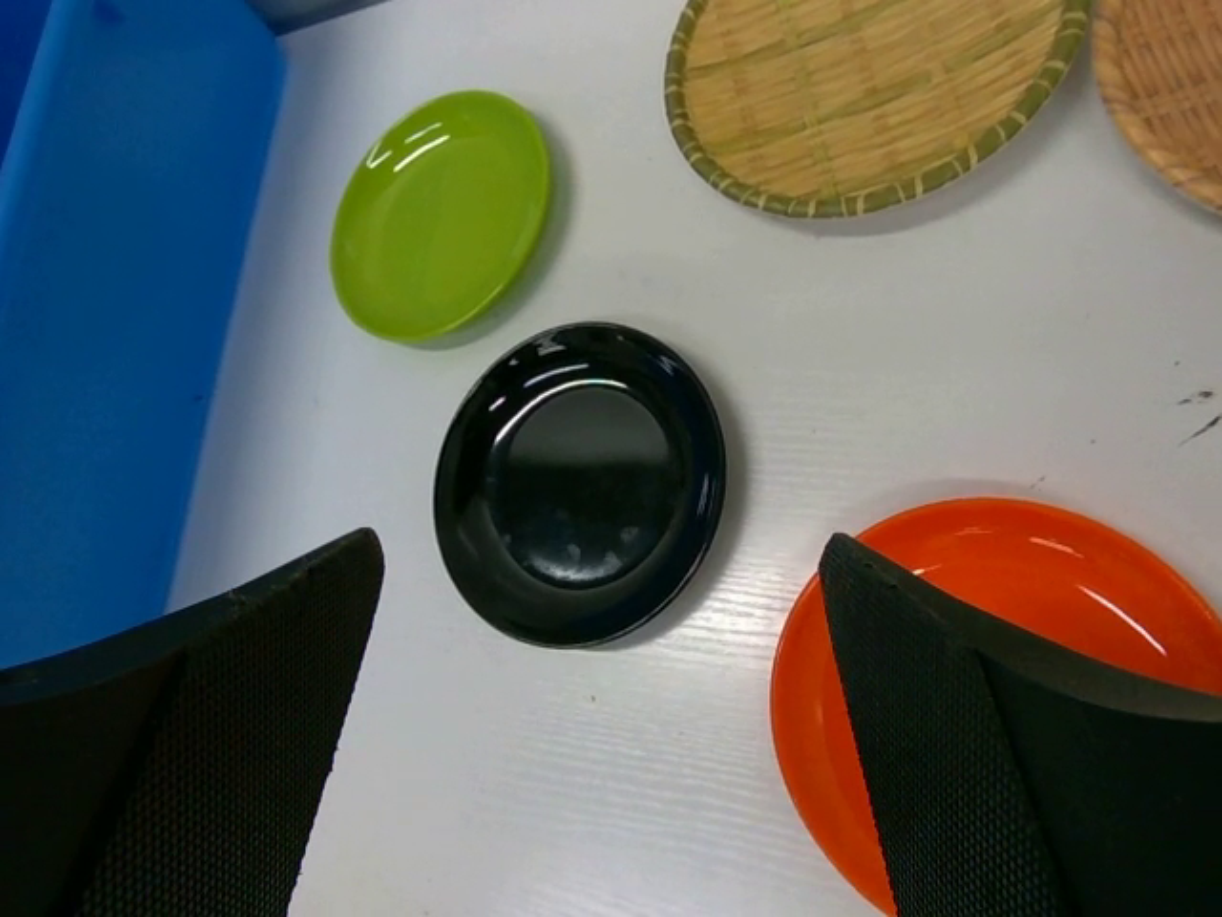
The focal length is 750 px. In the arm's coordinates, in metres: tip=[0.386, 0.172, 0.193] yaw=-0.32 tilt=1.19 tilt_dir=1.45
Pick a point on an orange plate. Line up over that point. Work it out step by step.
Orange plate: pixel (1045, 568)
Spot straight below the gripper: (800, 605)
Error right in the picture ≈ 0.086 m
Error up in the picture ≈ 0.012 m
Picture right, in the arm's axes = (cos(yaw), sin(yaw)) = (cos(-0.32), sin(-0.32)) = (0.949, -0.315)
Picture up, in the arm's axes = (-sin(yaw), cos(yaw)) = (0.315, 0.949)
Move = error right * picture right + error up * picture up = 0.086 * (0.949, -0.315) + 0.012 * (0.315, 0.949) = (0.085, -0.016) m
New position = tip + move = (0.386, 0.172) + (0.085, -0.016) = (0.471, 0.156) m
Distance to move = sqrt(0.085^2 + (-0.016)^2) = 0.086 m
Lined up before the move (within 0.02 m)? 0.086 >= 0.02, so no
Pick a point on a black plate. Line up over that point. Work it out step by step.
Black plate: pixel (579, 491)
Spot straight below the gripper: (800, 605)
Error right in the picture ≈ -0.100 m
Error up in the picture ≈ 0.055 m
Picture right, in the arm's axes = (cos(yaw), sin(yaw)) = (cos(-0.32), sin(-0.32)) = (0.949, -0.315)
Picture up, in the arm's axes = (-sin(yaw), cos(yaw)) = (0.315, 0.949)
Move = error right * picture right + error up * picture up = -0.100 * (0.949, -0.315) + 0.055 * (0.315, 0.949) = (-0.078, 0.084) m
New position = tip + move = (0.386, 0.172) + (-0.078, 0.084) = (0.308, 0.256) m
Distance to move = sqrt((-0.078)^2 + 0.084^2) = 0.115 m
Lined up before the move (within 0.02 m)? 0.115 >= 0.02, so no
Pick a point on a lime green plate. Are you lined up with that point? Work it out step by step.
Lime green plate: pixel (443, 209)
Spot straight below the gripper: (800, 605)
Error right in the picture ≈ -0.190 m
Error up in the picture ≈ 0.228 m
Picture right, in the arm's axes = (cos(yaw), sin(yaw)) = (cos(-0.32), sin(-0.32)) = (0.949, -0.315)
Picture up, in the arm's axes = (-sin(yaw), cos(yaw)) = (0.315, 0.949)
Move = error right * picture right + error up * picture up = -0.190 * (0.949, -0.315) + 0.228 * (0.315, 0.949) = (-0.108, 0.276) m
New position = tip + move = (0.386, 0.172) + (-0.108, 0.276) = (0.278, 0.448) m
Distance to move = sqrt((-0.108)^2 + 0.276^2) = 0.296 m
Lined up (within 0.02 m)? 0.296 >= 0.02, so no
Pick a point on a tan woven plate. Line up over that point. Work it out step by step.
Tan woven plate: pixel (1156, 46)
Spot straight below the gripper: (800, 605)
Error right in the picture ≈ 0.146 m
Error up in the picture ≈ 0.200 m
Picture right, in the arm's axes = (cos(yaw), sin(yaw)) = (cos(-0.32), sin(-0.32)) = (0.949, -0.315)
Picture up, in the arm's axes = (-sin(yaw), cos(yaw)) = (0.315, 0.949)
Move = error right * picture right + error up * picture up = 0.146 * (0.949, -0.315) + 0.200 * (0.315, 0.949) = (0.202, 0.144) m
New position = tip + move = (0.386, 0.172) + (0.202, 0.144) = (0.588, 0.316) m
Distance to move = sqrt(0.202^2 + 0.144^2) = 0.248 m
Lined up before the move (within 0.02 m)? 0.248 >= 0.02, so no
